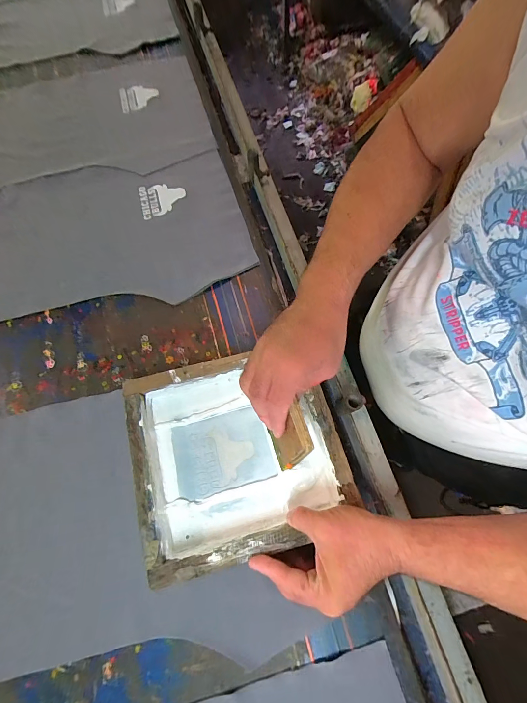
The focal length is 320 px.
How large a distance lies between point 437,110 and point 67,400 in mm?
566

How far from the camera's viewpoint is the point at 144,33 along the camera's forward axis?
30.48 inches

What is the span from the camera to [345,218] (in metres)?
0.341

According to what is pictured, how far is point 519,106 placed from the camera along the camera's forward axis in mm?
205

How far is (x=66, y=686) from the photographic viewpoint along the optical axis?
1.184 ft

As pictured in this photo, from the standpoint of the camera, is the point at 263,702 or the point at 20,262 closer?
the point at 263,702

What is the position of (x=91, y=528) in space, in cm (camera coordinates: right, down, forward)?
(-22.7, 23.5, 42.4)

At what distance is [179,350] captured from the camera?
49.6cm

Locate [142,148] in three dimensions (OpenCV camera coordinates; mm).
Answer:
(-239, -404, 643)

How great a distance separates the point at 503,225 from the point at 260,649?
18.97 inches

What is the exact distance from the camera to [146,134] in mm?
662

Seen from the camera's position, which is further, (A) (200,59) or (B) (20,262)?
(A) (200,59)

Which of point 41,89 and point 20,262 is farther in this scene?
point 41,89

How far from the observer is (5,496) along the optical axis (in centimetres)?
43.8

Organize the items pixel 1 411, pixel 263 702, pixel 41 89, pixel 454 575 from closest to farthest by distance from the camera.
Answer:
pixel 454 575, pixel 263 702, pixel 1 411, pixel 41 89

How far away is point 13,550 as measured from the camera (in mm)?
412

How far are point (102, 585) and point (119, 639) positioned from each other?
0.199 ft

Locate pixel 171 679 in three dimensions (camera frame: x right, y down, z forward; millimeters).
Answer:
(-102, 367, 354)

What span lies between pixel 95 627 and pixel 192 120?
2.839 ft

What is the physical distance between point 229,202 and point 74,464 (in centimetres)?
50.1

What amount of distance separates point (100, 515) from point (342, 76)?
2.409 metres

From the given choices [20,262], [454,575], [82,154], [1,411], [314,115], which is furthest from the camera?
[314,115]

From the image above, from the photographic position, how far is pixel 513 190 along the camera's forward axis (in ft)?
0.721
